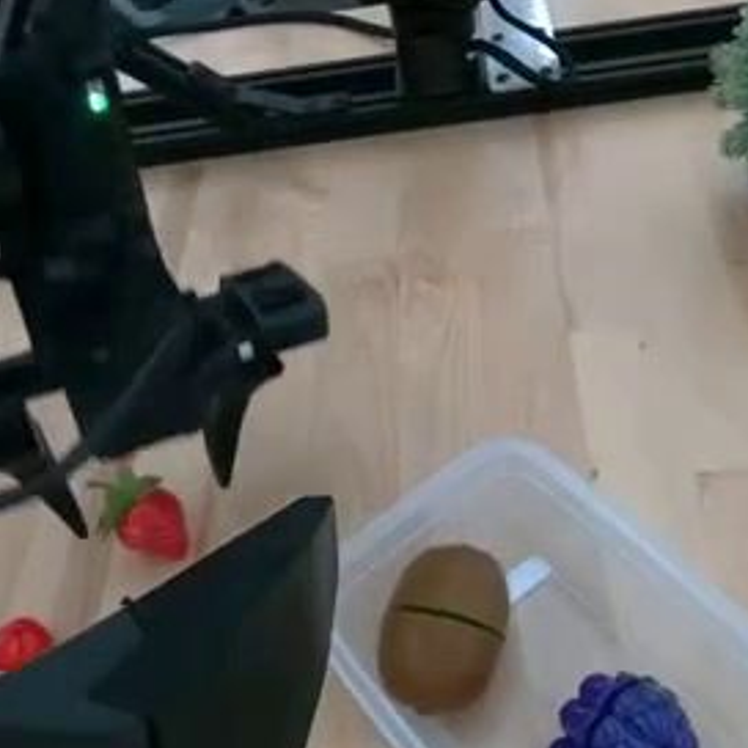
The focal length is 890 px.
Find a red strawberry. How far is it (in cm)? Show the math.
Pixel: (141, 512)
Edge pixels: (133, 549), (156, 479)
Span in the image = √((156 - 133)² + (549 - 479)²) = 74 px
Physical span ≈ 3.4 cm
Distance from the camera = focal length × physical span / span in the image = 890 × 3.4 / 74 = 40.9 cm
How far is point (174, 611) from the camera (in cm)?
7.3
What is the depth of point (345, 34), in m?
0.720
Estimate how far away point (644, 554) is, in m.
0.338
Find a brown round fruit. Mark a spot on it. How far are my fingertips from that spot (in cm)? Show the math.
Where the fingertips would meet: pixel (551, 532), depth ≈ 10.9 cm
Brown round fruit: pixel (446, 617), depth ≈ 33.8 cm
Forward = object depth - fingertip depth = 33.8 - 10.9 = 22.9 cm
Right of the fingertips ≈ -1.7 cm
Down from the fingertips ≈ 7.2 cm
Distance = √(forward² + right² + down²) = √(22.9² + (-1.7)² + 7.2²) = 24.1 cm
